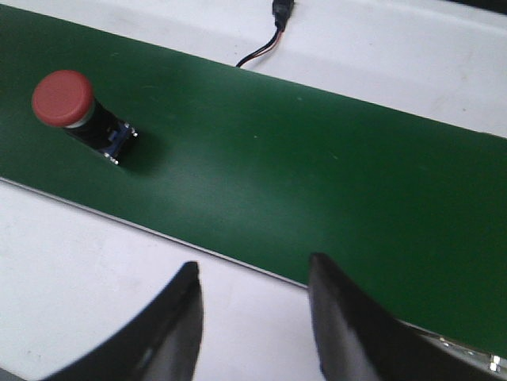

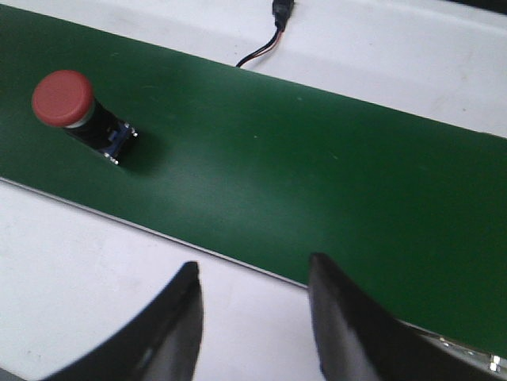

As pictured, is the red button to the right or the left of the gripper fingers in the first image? left
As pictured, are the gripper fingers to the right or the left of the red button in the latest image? right
